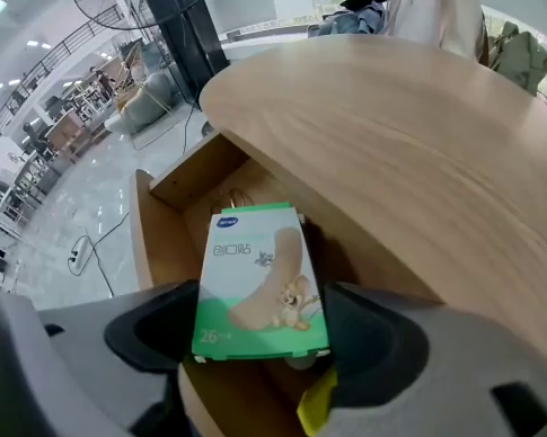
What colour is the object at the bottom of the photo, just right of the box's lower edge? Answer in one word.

Yellow

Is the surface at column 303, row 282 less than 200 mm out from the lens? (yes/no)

Yes.

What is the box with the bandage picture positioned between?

Your two gripper fingers.

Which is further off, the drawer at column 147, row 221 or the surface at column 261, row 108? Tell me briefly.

The drawer at column 147, row 221, I'd say.

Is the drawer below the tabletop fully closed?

No, it's open.

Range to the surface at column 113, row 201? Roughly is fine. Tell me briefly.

Approximately 874 mm.

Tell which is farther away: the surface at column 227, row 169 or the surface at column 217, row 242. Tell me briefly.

I'd go with the surface at column 227, row 169.

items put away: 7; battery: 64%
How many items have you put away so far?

7 items

